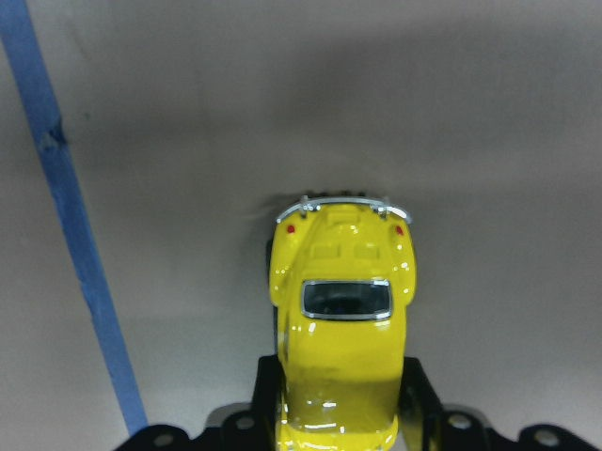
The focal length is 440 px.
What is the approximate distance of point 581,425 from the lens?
18.9 centimetres

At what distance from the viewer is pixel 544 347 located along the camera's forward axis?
0.171 m

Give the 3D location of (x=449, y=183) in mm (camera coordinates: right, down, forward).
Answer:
(47, -14, 142)

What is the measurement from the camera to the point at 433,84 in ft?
0.423

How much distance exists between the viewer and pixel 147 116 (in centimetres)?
13.4

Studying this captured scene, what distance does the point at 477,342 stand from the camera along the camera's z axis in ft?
0.558

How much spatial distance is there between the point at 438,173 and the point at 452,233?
23 mm

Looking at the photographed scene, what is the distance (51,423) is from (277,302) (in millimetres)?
133

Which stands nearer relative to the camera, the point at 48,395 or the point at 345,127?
the point at 345,127

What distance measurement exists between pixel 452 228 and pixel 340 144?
0.049 metres

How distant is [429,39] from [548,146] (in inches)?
2.02

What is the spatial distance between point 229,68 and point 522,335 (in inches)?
5.68

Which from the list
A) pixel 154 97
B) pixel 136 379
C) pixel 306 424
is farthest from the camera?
pixel 136 379

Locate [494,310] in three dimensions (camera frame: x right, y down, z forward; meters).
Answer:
(0.071, 0.031, 0.163)

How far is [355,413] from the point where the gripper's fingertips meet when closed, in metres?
0.037

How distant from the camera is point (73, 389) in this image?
0.184 meters

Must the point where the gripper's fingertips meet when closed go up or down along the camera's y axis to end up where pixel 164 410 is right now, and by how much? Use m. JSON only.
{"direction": "down", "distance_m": 0.022}

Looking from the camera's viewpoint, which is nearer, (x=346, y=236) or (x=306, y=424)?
(x=306, y=424)

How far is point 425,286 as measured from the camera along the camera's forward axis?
0.523ft

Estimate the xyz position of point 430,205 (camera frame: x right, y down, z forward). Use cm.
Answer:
(4.2, -0.7, 14.6)

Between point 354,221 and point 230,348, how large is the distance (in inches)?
3.03

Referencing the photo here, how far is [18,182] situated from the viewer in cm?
14.4

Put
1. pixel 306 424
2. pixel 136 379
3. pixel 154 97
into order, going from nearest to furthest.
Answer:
pixel 306 424
pixel 154 97
pixel 136 379

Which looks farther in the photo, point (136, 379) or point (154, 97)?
point (136, 379)

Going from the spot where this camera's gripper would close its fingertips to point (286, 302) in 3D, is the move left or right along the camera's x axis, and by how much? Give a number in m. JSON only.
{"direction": "left", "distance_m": 0.018}

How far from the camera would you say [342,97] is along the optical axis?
131 mm

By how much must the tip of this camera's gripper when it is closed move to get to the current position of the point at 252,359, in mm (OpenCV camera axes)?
(-33, -4, 15)
